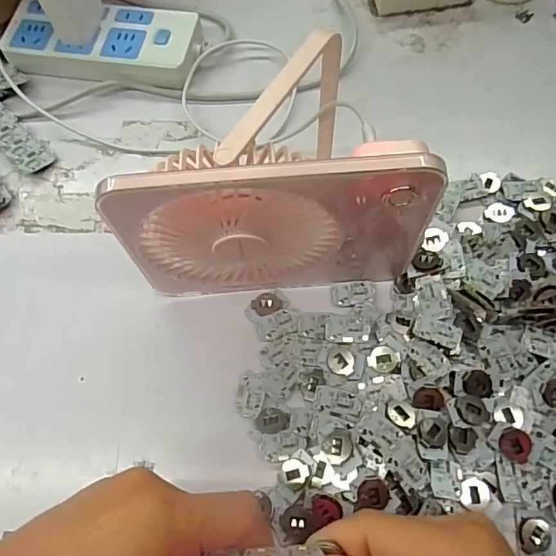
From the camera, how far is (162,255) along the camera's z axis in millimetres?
306

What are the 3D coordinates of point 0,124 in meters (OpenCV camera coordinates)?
(-0.234, -0.130, 0.408)

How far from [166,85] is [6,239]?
18.2 centimetres

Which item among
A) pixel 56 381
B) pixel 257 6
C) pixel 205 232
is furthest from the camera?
pixel 257 6

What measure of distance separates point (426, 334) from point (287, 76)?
180 millimetres

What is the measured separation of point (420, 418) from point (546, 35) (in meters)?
0.37

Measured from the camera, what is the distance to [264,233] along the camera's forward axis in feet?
0.96

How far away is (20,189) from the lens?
393mm

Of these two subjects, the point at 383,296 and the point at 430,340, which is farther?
the point at 383,296

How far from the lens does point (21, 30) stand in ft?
1.40

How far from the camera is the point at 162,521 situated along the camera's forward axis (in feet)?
0.61

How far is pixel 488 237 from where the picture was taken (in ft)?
1.13

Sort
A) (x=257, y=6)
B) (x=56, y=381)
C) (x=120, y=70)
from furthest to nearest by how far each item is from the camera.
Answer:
(x=257, y=6), (x=120, y=70), (x=56, y=381)

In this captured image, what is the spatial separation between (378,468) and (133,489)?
150 millimetres

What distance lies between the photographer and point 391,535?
20.3cm

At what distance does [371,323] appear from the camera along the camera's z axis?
0.33 m

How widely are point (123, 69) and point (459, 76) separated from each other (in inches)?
11.61

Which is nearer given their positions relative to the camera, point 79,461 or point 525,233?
point 79,461

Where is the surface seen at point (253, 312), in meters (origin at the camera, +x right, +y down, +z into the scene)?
(-0.017, 0.024, 0.341)

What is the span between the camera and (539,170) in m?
0.38

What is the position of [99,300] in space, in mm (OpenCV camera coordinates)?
(-131, 16, 355)

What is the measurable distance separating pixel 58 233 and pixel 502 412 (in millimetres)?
340
